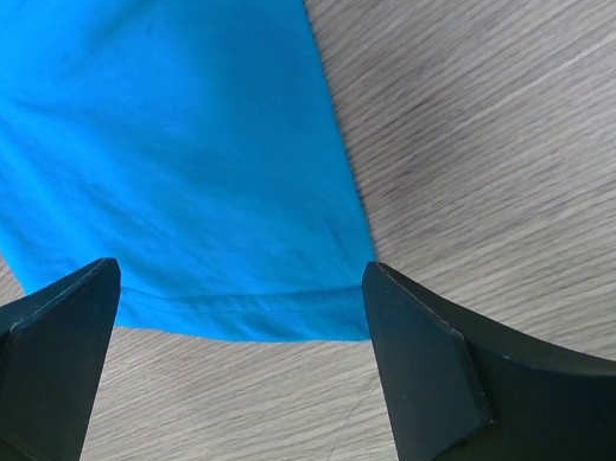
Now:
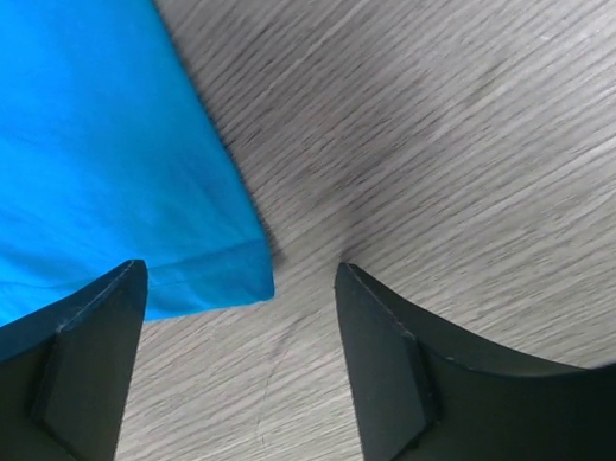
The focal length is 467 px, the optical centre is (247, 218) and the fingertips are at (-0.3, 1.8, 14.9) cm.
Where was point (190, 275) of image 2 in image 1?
[303, 306]
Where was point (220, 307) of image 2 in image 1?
[324, 339]
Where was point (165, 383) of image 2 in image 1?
[249, 400]
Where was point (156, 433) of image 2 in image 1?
[228, 445]
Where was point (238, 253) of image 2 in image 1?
[354, 293]
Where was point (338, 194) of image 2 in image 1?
[457, 254]
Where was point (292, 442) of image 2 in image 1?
out of view
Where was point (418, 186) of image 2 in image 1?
[535, 258]
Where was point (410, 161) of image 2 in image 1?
[531, 235]
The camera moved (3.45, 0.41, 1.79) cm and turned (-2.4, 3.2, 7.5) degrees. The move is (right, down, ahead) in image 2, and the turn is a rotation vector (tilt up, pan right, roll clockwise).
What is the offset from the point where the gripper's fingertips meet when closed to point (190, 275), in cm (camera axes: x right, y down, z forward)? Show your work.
In image 1: (303, 306)
Lens distortion: small
Without the rotation = (303, 306) rotated by (2.4, -3.2, -7.5) degrees = (286, 279)
Shift in x = 286 - 190 = 96 px
Pixels from centre = 286 - 247 = 39 px
Depth = (focal length * move right - pixels from centre * move ahead) / shift = (467 * 3.45 - 39 * 1.79) / 96 = (1611.15 - 69.81) / 96 = 1541.34 / 96 = 16.1 cm
Right of the camera = (x - centre x) * depth / focal length = (190 - 247) * 16.1 / 467 = -2.0 cm
Down from the camera = (y - centre y) * depth / focal length = (275 - 218) * 16.1 / 467 = 2.0 cm
From the fingertips = (right, down, depth) - fingertips = (-2.0, 2.0, 16.1) - (-0.3, 1.8, 14.9) = (-1.7, 0.2, 1.2) cm
If I closed now, would that point be between the fingertips? maybe
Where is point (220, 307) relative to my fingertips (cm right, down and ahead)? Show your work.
In image 1: (324, 339)
Lens distortion: small
Without the rotation = (324, 339) rotated by (2.4, -3.2, -7.5) degrees = (310, 308)
Shift in x = 310 - 220 = 90 px
Pixels from centre = 310 - 247 = 63 px
Depth = (focal length * move right - pixels from centre * move ahead) / shift = (467 * 3.45 - 63 * 1.79) / 90 = (1611.15 - 112.77) / 90 = 1498.38 / 90 = 16.6 cm
Right of the camera = (x - centre x) * depth / focal length = (220 - 247) * 16.6 / 467 = -1.0 cm
Down from the camera = (y - centre y) * depth / focal length = (307 - 218) * 16.6 / 467 = 3.2 cm
From the fingertips = (right, down, depth) - fingertips = (-1.0, 3.2, 16.6) - (-0.3, 1.8, 14.9) = (-0.7, 1.4, 1.7) cm
If I closed now, would that point be between the fingertips? no
